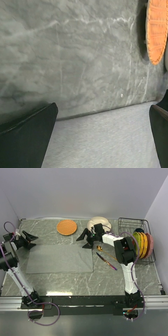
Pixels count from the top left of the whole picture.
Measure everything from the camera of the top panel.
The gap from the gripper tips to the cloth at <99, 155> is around 13.1 centimeters.
